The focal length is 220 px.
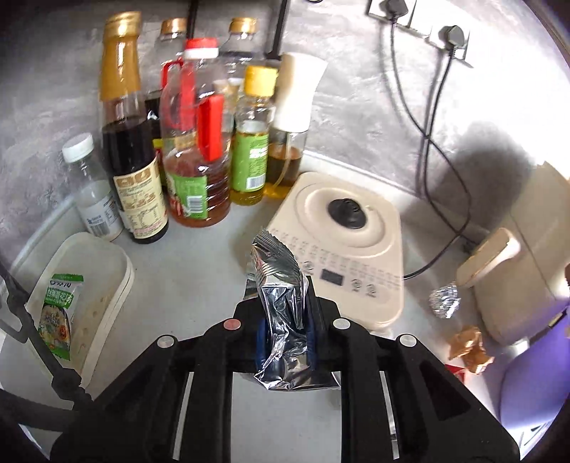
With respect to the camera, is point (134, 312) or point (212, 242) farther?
point (212, 242)

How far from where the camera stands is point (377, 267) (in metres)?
0.232

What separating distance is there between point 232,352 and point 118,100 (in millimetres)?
201

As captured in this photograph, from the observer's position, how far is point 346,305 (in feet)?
0.632

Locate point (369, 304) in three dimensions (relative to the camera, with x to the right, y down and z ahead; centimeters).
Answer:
(8.4, 7.5, 19.6)

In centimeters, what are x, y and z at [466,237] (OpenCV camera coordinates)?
(36.2, 1.7, 32.4)

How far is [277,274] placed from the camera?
0.107 metres

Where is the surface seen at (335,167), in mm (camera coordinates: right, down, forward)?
(83, -99, 343)

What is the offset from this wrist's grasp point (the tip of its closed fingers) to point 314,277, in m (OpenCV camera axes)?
(0.030, 0.013, 0.079)

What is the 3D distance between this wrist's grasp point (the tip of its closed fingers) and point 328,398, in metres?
0.125

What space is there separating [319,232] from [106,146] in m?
0.246

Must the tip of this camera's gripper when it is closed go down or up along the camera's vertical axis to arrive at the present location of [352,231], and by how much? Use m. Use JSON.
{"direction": "up", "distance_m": 0.031}

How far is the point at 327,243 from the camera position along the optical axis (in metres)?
0.245

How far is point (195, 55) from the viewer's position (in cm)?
13.7

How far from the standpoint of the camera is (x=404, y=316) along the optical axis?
0.719ft

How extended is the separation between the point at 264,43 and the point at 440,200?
39.0 cm

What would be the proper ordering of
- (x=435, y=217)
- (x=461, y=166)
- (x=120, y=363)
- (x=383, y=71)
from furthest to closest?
(x=435, y=217) → (x=461, y=166) → (x=383, y=71) → (x=120, y=363)

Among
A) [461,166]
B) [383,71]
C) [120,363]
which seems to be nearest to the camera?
[120,363]

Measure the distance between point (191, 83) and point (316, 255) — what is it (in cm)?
21.4

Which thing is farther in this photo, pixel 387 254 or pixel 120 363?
pixel 387 254

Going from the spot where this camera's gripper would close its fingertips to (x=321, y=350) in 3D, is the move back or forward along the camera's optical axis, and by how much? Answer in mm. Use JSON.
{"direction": "back", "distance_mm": 60}

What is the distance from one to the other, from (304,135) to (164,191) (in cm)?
20.3

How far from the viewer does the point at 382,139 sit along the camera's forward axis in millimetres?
295

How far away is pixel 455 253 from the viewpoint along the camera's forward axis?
319 mm

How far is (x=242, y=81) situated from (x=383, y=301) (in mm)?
281

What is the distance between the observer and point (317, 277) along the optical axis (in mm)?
210

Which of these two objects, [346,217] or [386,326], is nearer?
[386,326]
